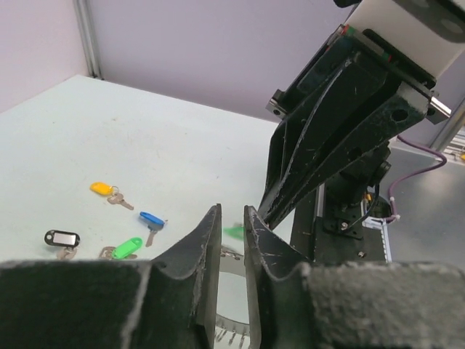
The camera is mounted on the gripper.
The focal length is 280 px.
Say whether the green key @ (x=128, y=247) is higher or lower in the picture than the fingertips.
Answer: lower
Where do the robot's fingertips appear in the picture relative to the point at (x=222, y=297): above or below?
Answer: above
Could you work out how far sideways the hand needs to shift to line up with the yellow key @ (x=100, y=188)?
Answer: left 23.9 cm
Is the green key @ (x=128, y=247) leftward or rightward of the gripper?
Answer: left
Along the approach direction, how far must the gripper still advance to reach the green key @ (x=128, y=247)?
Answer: 10.8 cm
